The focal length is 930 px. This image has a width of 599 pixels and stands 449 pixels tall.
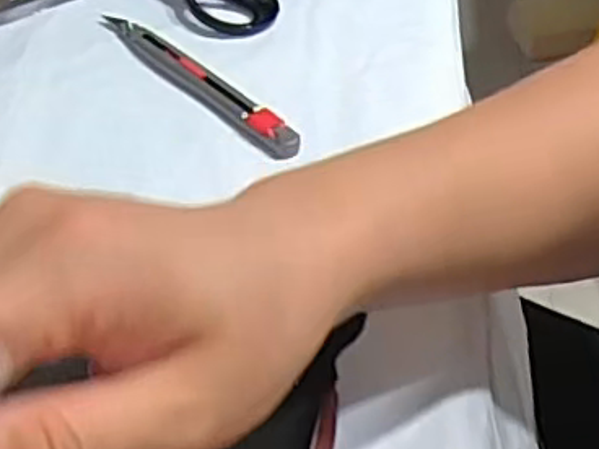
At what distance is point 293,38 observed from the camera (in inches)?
21.11

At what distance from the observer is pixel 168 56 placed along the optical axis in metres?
0.504

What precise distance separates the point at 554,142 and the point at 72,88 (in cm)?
26.2

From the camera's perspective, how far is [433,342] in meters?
0.380

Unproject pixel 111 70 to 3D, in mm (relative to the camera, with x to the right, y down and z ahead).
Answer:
(-102, -84, 499)

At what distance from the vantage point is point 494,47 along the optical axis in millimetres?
2068

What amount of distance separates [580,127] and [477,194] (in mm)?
60

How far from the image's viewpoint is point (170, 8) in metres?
0.542

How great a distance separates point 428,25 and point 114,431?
42.5 centimetres

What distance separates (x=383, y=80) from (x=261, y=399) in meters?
0.342

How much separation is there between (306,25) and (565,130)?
25.1 cm

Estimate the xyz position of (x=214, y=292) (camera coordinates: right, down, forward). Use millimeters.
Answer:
(-19, 15, 206)

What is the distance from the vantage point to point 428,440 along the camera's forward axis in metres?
0.346

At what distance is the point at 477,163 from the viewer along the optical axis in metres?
0.303

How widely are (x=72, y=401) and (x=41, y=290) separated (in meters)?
0.026

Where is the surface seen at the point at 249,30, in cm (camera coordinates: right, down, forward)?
(-2.9, -11.2, 52.9)

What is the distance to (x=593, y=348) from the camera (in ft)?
1.739

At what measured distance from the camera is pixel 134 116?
46.9 centimetres
